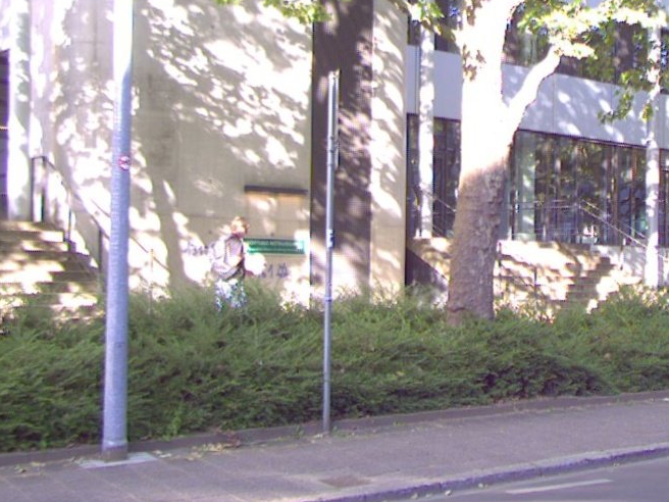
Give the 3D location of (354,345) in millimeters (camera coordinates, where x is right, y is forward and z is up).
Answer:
(219, 10449, -938)

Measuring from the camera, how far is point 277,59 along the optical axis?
1846 cm

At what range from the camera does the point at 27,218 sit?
1694 cm

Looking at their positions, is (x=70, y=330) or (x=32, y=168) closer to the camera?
(x=70, y=330)

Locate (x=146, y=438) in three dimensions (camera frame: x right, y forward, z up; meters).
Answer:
(-1.52, 8.58, -1.49)

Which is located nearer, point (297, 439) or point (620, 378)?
point (297, 439)

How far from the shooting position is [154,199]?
17.2 meters

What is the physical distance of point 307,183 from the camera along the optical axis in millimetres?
18758

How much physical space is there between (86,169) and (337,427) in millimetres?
9235

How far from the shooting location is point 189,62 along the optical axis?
17.6 m

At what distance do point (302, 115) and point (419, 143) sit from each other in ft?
11.8

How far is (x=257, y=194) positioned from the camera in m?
18.2

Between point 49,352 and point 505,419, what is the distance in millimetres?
4335

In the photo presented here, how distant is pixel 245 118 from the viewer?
18.1 m

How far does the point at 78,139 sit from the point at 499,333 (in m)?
8.89

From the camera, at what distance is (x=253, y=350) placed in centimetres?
975

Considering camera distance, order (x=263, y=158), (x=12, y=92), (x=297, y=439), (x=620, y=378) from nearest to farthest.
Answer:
(x=297, y=439), (x=620, y=378), (x=12, y=92), (x=263, y=158)

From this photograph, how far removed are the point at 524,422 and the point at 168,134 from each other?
9433 millimetres

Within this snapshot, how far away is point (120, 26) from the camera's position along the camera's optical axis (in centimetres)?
823

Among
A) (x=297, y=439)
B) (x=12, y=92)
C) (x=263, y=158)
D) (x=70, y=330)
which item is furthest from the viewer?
(x=263, y=158)

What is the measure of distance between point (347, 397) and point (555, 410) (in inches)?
96.9

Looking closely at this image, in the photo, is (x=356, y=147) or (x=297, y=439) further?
(x=356, y=147)

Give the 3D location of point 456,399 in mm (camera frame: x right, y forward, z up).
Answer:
(1273, 10433, -1481)
